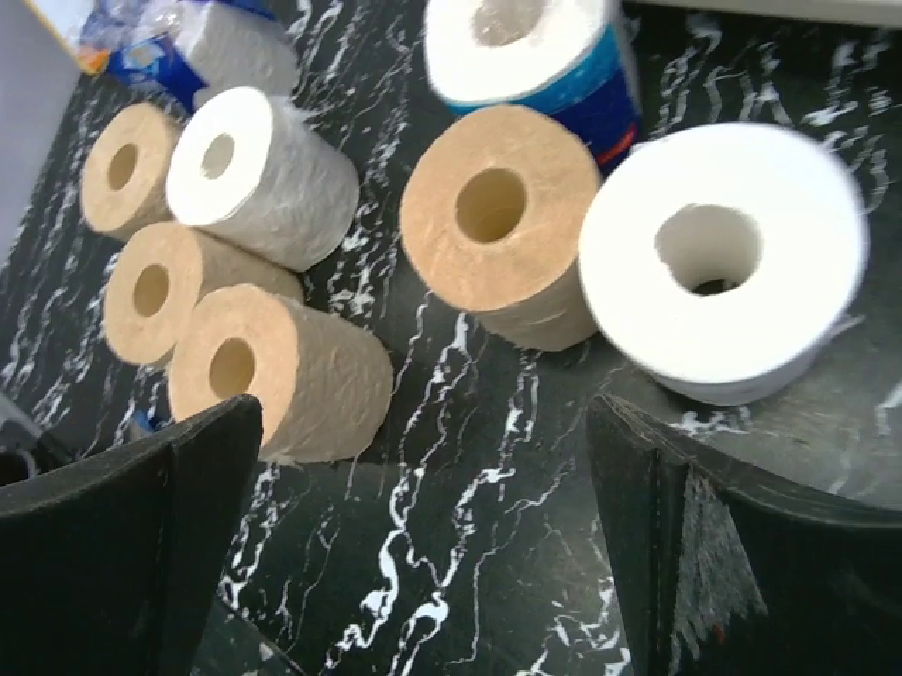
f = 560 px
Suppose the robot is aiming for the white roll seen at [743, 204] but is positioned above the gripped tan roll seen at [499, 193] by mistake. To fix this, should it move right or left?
Right

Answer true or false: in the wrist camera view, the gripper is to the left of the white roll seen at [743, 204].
True

